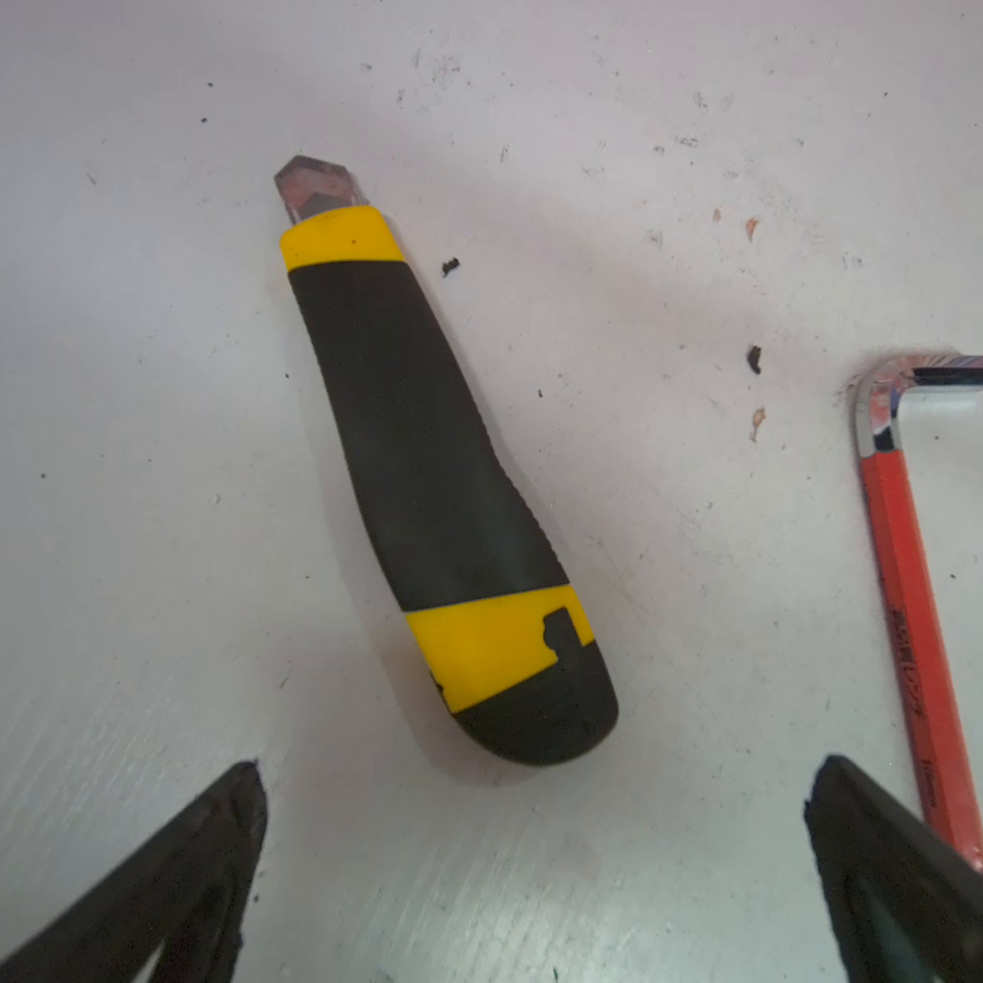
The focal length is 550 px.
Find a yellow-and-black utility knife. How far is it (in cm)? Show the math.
Position in the image: (486, 595)
Edges: (280, 171), (564, 760)
Size in the image = sqrt((564 - 280)**2 + (760 - 171)**2) = 654 px
Actual size ~ 16.1 cm
Depth = focal length * actual size / size in the image = 550 * 16.1 / 654 = 13.5 cm
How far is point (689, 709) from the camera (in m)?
0.147
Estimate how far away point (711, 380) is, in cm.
16.8
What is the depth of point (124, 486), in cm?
13.4
